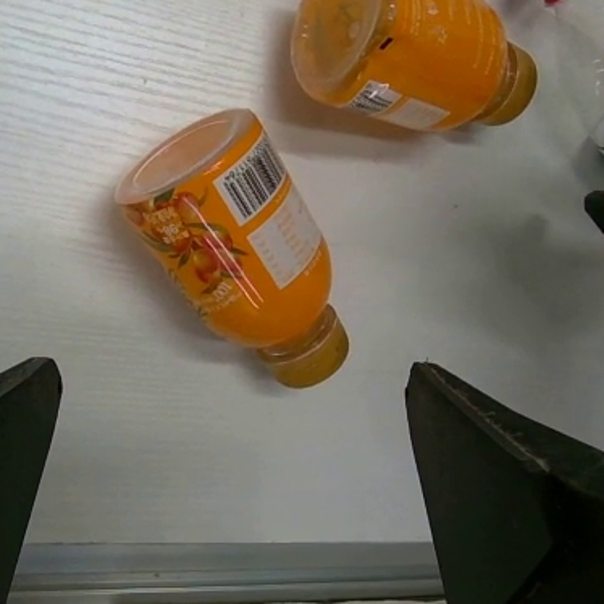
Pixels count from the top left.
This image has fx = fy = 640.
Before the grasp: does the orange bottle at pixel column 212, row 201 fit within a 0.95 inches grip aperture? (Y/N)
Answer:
N
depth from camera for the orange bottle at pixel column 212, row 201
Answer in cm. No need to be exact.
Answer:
Estimated at 22 centimeters.
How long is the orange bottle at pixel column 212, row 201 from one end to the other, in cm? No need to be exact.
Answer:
Roughly 12 centimeters.
